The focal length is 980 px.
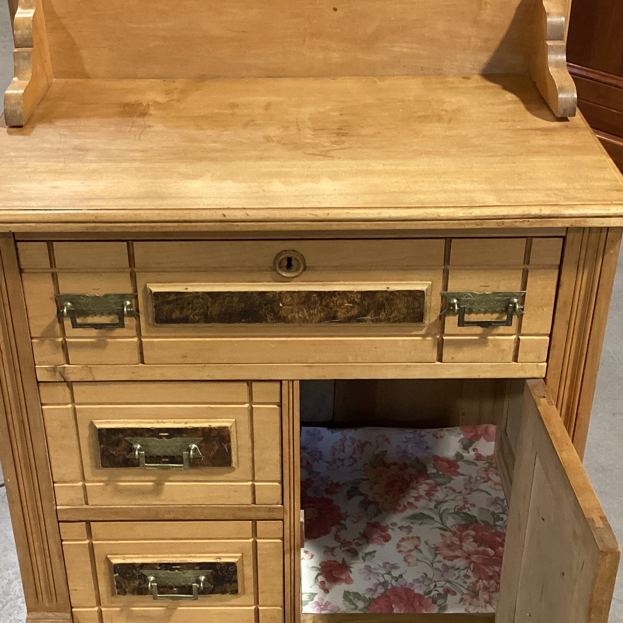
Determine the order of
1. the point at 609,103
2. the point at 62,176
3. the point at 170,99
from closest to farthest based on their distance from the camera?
the point at 62,176, the point at 170,99, the point at 609,103

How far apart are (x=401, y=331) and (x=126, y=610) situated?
62 cm

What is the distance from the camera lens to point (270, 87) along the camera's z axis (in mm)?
1474

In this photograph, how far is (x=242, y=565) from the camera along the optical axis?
144cm

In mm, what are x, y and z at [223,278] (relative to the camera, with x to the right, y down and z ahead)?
(-108, -41, 1211)

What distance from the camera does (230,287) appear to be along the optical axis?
3.98 ft

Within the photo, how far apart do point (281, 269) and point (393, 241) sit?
141mm

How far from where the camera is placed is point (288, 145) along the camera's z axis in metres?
1.29

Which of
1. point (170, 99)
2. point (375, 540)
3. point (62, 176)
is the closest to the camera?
point (62, 176)

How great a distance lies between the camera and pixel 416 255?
3.96 ft

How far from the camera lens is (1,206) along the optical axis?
45.1 inches

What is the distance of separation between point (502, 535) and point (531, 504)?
0.51m

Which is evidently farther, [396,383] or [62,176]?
[396,383]

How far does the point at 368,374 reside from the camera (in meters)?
1.29

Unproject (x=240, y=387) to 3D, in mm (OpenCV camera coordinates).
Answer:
(-95, 101, 1302)

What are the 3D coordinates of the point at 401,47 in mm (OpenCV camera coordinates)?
(136, -400, 1495)

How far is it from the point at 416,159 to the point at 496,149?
0.36 feet

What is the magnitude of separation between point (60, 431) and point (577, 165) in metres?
0.77

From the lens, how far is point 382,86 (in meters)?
1.48

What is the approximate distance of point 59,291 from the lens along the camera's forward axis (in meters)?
1.22

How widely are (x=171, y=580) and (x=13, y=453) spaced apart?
306mm

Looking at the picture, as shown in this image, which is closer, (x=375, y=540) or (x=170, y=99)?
(x=170, y=99)

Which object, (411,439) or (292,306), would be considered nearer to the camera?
(292,306)
